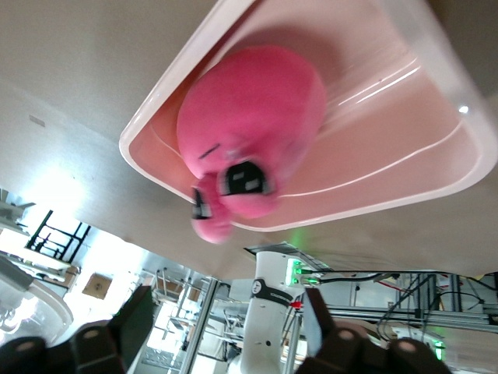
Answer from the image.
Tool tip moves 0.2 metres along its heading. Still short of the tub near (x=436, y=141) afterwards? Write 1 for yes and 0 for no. 0
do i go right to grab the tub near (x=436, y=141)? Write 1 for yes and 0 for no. 1
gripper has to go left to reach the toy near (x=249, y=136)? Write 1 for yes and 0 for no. 0
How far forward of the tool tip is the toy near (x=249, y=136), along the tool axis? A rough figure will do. 4 inches
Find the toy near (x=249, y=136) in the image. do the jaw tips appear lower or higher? lower
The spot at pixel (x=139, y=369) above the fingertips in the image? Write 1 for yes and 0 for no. 0
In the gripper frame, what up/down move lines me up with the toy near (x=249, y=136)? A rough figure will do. up 4 inches
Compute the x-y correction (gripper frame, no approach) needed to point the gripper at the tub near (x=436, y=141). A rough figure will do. right 7 inches, up 4 inches
